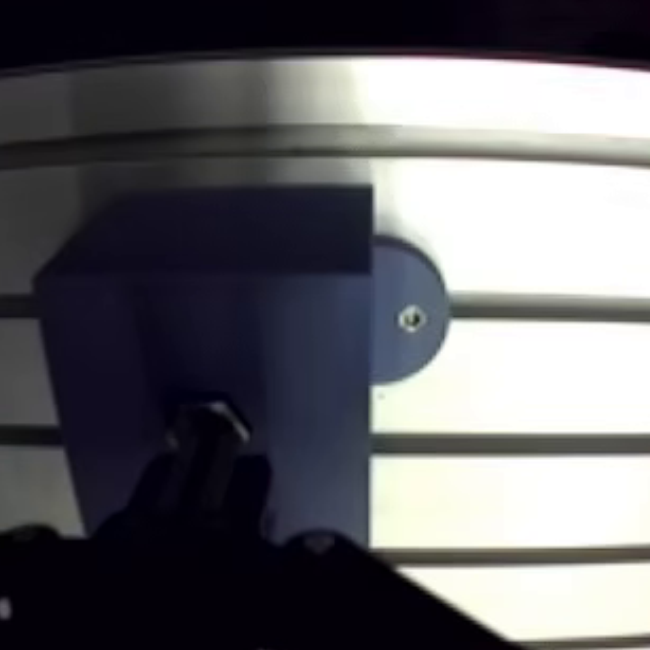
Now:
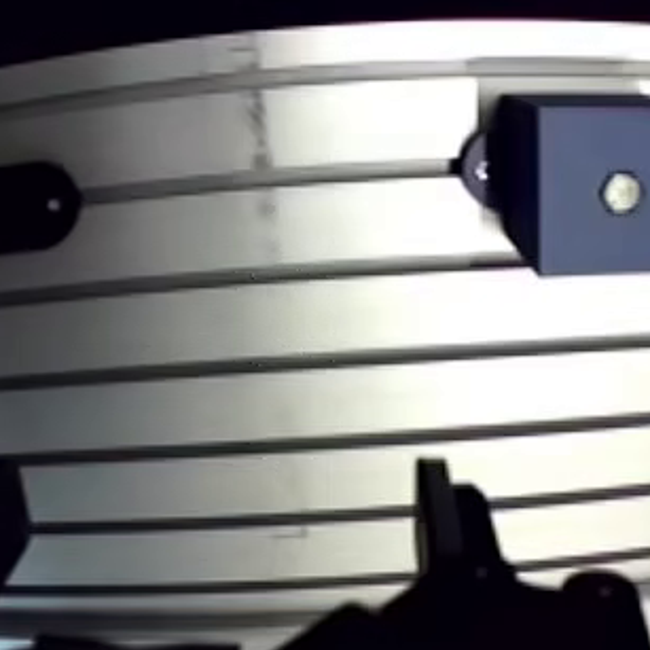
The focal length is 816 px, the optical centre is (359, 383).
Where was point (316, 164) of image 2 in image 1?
out of view
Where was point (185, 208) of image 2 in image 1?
out of view
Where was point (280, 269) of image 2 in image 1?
out of view
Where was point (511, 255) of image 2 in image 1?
hidden
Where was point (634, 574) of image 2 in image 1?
out of view
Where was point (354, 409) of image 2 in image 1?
out of view
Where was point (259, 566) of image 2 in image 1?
out of view
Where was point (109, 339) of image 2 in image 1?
out of view
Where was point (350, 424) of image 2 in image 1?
out of view
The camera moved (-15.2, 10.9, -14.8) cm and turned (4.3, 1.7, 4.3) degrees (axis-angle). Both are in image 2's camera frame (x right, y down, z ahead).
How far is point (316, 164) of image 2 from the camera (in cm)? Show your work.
In image 1: out of view, so can't triangulate
Estimated depth ≈ 38.8 cm
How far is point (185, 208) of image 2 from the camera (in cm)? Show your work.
In image 1: out of view, so can't triangulate
Estimated depth ≈ 39.5 cm
